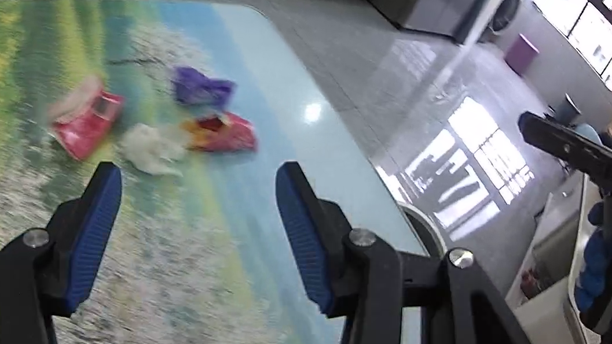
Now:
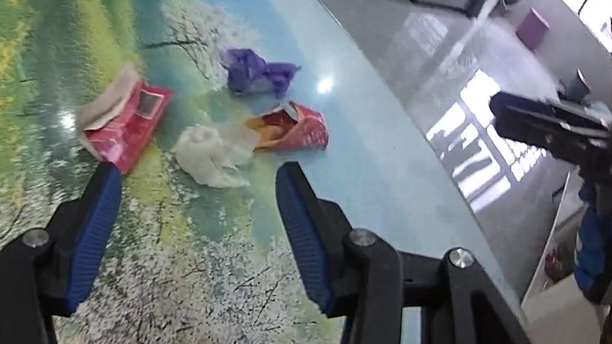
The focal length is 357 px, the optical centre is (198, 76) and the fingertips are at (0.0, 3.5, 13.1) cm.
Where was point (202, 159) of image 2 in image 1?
[142, 151]
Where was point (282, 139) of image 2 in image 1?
[212, 140]
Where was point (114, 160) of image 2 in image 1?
[75, 148]
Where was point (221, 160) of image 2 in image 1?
[158, 153]
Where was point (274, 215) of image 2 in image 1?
[202, 202]
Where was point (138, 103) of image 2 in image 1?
[97, 106]
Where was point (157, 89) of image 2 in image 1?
[112, 96]
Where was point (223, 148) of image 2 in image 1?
[160, 144]
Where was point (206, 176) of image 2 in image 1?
[144, 164]
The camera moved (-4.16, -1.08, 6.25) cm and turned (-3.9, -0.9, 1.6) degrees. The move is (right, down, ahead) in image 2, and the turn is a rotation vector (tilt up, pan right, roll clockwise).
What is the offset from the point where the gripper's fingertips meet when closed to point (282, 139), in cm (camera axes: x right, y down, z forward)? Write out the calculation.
Same point in image 1: (212, 140)
Lens distortion: small
With the camera's turn undone = (212, 140) rotated by (3.9, 0.9, -1.6) degrees = (219, 115)
Shift in x = 219 - 282 = -63 px
Pixels from centre = 219 - 198 = 21 px
Depth = (focal length * move right - pixels from centre * move ahead) / shift = (357 * (-4.16) - 21 * 6.25) / (-63) = (-1485.12 - 131.25) / (-63) = -1616.37 / (-63) = 25.7 cm
Right of the camera: about 6.2 cm
Down from the camera: about 4.7 cm
Offset = (right, down, depth) - fingertips = (6.2, 4.7, 25.7) - (0.0, 3.5, 13.1) = (6.2, 1.2, 12.6) cm
Would closing now pinch that exact spot? no
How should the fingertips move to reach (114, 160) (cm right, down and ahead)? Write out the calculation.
Same point in image 1: (75, 148)
Lens distortion: small
With the camera's turn undone = (75, 148) rotated by (3.9, 0.9, -1.6) degrees = (84, 126)
Shift in y = 126 - 160 = -34 px
Pixels from centre = 126 - 76 = 50 px
Depth = (focal length * move down - pixels from centre * move ahead) / shift = (357 * (-1.08) - 50 * 6.25) / (-34) = (-385.56 - 312.5) / (-34) = -698.06 / (-34) = 20.5 cm
Right of the camera: about -5.0 cm
Down from the camera: about 5.1 cm
Offset = (right, down, depth) - fingertips = (-5.0, 5.1, 20.5) - (0.0, 3.5, 13.1) = (-5.0, 1.6, 7.4) cm
Would closing now pinch that exact spot? no
